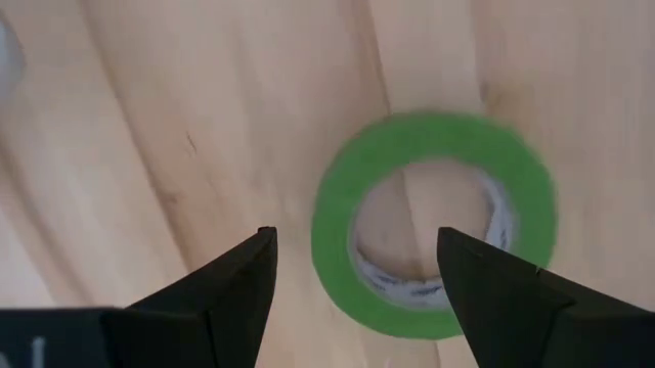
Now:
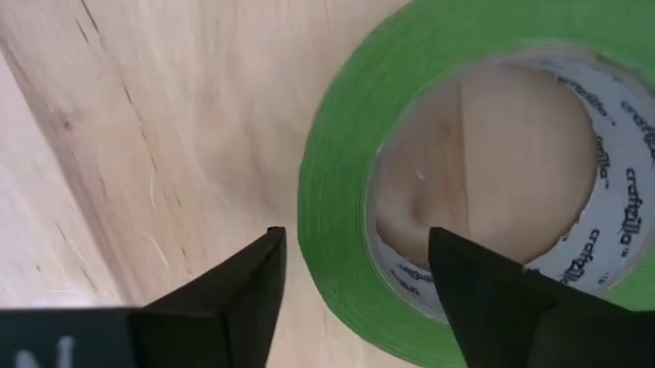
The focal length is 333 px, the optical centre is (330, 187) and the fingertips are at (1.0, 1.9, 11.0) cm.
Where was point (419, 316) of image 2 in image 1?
[387, 304]
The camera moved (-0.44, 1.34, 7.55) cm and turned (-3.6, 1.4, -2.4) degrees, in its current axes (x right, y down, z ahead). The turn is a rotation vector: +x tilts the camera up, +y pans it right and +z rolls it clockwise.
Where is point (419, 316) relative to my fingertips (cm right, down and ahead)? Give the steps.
Match in image 1: (387, 304)
Lens distortion: small
Without the rotation = (387, 304) rotated by (3.6, -1.4, 2.4) degrees = (373, 283)
Parallax in x = 373 − 419 = -46 px
Pixels from centre = 373 − 330 = 43 px
Depth = (focal length × move right − pixels from centre × move ahead) ÷ parallax = (333 × (-0.44) − 43 × 7.55) ÷ (-46) = (-146.52 − 324.65) ÷ (-46) = -471.17 ÷ (-46) = 10.2 cm
Right of the camera = (x − centre x) × depth ÷ focal length = (419 − 330) × 10.2 ÷ 333 = 2.7 cm
Down from the camera = (y − centre y) × depth ÷ focal length = (316 − 187) × 10.2 ÷ 333 = 4.0 cm
Offset = (right, down, depth) − fingertips = (2.7, 4.0, 10.2) − (1.0, 1.9, 11.0) = (1.7, 2.1, -0.8) cm
Between the fingers? maybe
